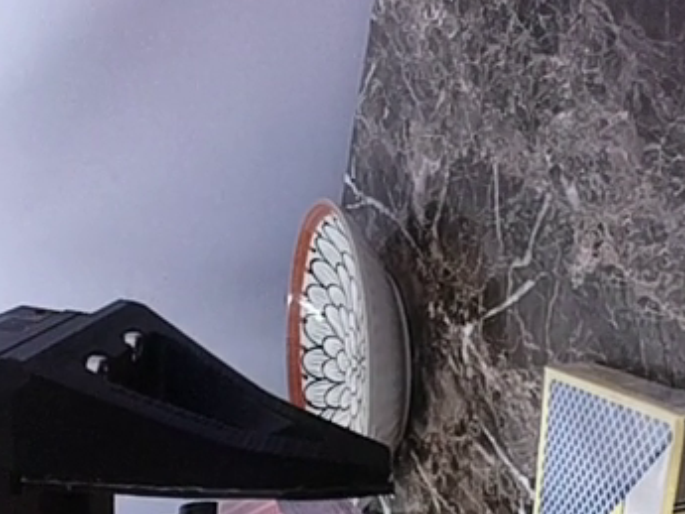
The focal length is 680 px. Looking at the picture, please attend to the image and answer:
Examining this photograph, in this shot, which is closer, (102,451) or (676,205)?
(102,451)

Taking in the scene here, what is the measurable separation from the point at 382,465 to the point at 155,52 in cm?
41.1

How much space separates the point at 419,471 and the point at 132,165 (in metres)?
0.314

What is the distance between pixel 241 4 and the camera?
46.6 cm

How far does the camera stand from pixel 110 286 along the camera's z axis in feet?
1.802

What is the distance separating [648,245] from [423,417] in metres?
0.194

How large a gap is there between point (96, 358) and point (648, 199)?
156mm

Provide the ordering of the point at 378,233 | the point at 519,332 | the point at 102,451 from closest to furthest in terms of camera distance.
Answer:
the point at 102,451 < the point at 519,332 < the point at 378,233

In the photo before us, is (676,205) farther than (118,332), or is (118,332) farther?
(676,205)

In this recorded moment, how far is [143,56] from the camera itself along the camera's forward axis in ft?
1.535

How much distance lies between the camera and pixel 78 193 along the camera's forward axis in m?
0.505

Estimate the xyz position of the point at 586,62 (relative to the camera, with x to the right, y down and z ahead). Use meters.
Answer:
(0.082, -0.069, 0.218)

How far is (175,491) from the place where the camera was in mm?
118

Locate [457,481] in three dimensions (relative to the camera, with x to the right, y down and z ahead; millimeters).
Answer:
(55, 107, 310)

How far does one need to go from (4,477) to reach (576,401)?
0.503 feet

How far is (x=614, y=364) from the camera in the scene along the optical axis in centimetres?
20.1

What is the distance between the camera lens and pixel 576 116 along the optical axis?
22.4cm

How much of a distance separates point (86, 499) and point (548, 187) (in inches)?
7.34

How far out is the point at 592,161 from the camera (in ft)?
0.707

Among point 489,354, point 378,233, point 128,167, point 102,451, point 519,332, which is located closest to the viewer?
point 102,451

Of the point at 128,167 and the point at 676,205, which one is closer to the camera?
the point at 676,205

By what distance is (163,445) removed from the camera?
0.385 feet

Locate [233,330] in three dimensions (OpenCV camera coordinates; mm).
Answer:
(-97, 64, 598)
